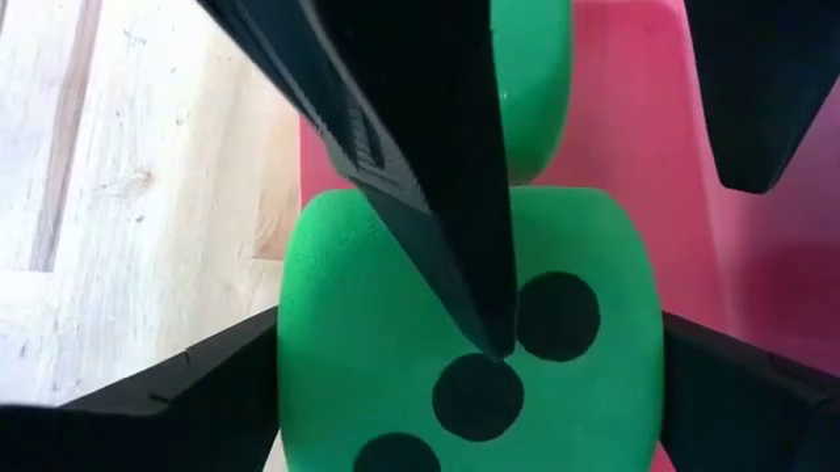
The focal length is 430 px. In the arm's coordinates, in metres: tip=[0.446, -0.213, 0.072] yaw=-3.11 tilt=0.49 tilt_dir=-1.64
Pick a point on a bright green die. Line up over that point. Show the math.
Bright green die: at (395, 342)
Spot straight below the gripper: (462, 314)
Offset right in the image ≈ -0.016 m
Offset up in the image ≈ -0.003 m
Image right, in the arm's axes = (cos(yaw), sin(yaw)) = (cos(-3.11), sin(-3.11)) = (-1.000, -0.032)
Image up, in the arm's axes = (-sin(yaw), cos(yaw)) = (0.032, -1.000)
Move = offset right × image right + offset up × image up = -0.016 × (-1.000, -0.032) + (-0.003) × (0.032, -1.000) = (0.016, 0.004) m
Goal = tip + move = (0.446, -0.213) + (0.016, 0.004) = (0.462, -0.209) m
Distance to move = √(0.016² + 0.004²) = 0.016 m
Lined up to begin with (within 0.02 m)? 0.016 < 0.02, so yes
